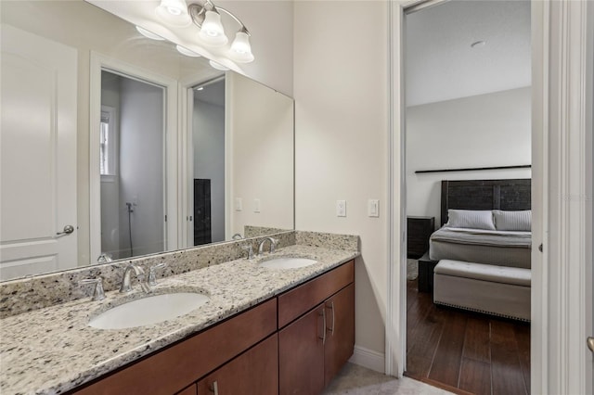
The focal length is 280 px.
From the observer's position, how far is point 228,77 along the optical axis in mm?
1735

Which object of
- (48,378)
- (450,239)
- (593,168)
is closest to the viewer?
(48,378)

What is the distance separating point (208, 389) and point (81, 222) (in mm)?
802

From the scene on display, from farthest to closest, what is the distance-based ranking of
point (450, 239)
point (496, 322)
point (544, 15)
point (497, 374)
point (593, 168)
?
point (450, 239), point (496, 322), point (497, 374), point (544, 15), point (593, 168)

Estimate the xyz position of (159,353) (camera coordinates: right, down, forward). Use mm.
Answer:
(-371, 421, 761)

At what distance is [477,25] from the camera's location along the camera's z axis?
2.74m

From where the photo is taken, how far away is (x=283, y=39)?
2.13 m

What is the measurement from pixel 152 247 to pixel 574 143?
5.48 ft

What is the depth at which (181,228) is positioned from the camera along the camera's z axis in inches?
58.6

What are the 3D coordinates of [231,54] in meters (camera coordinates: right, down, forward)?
(-0.39, -0.86, 1.70)

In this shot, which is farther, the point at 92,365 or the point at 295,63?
the point at 295,63

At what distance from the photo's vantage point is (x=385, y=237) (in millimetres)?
1818

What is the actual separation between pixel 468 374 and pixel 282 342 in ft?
4.69

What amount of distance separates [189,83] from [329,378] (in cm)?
180

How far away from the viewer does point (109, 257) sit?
119 cm

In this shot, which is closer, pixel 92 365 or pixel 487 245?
pixel 92 365

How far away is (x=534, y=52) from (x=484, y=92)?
4180mm

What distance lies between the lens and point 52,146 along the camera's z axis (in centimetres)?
104

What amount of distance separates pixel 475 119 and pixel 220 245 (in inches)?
199

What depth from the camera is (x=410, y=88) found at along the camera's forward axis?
4488 mm

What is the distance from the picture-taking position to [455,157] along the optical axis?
5.04 metres

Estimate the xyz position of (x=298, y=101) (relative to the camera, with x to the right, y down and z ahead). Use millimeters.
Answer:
(11, -747, 2199)

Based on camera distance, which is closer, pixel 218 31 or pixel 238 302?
pixel 238 302
